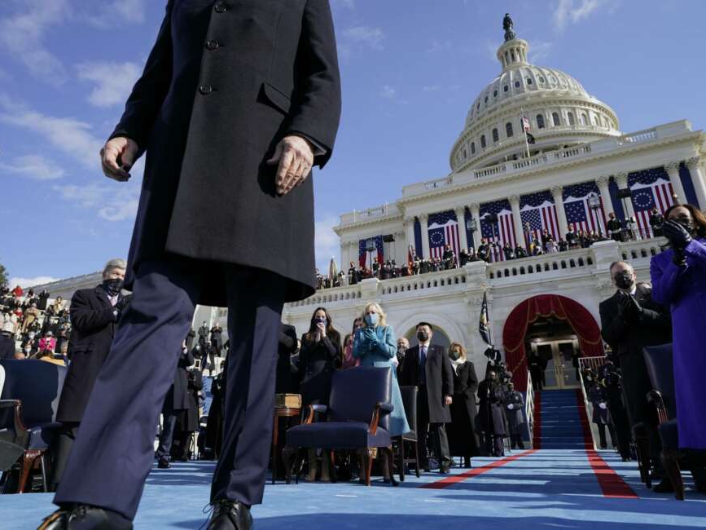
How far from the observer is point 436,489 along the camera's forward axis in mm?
3938

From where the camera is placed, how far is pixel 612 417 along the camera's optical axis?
7861 millimetres

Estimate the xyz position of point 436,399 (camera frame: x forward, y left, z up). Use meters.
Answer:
(6.44, -1.12, -1.83)

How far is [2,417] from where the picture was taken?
14.0 feet

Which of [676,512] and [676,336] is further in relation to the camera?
[676,336]

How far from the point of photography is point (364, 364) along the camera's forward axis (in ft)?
20.3

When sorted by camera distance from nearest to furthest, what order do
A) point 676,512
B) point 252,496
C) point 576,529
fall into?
1. point 252,496
2. point 576,529
3. point 676,512

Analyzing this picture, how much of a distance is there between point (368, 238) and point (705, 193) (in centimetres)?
2193

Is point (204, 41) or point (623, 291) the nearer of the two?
point (204, 41)

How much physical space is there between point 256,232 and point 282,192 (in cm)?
18

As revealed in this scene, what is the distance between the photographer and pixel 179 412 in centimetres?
684

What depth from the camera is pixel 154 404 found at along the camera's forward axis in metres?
1.30

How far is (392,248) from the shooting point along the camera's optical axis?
36512 millimetres

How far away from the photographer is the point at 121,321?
4.53ft

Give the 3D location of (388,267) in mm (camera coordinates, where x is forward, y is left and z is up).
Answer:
(25955, -1956, -113)

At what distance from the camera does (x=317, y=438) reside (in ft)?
14.8

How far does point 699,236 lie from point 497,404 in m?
7.39

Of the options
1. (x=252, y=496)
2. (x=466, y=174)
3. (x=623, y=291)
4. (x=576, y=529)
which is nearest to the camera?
(x=252, y=496)

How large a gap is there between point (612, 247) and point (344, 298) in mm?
11418

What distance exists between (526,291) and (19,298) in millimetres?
23631

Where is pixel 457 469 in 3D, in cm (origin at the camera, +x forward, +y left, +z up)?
(691, -151, -297)

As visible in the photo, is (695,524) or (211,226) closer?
(211,226)

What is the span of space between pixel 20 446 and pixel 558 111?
5796cm
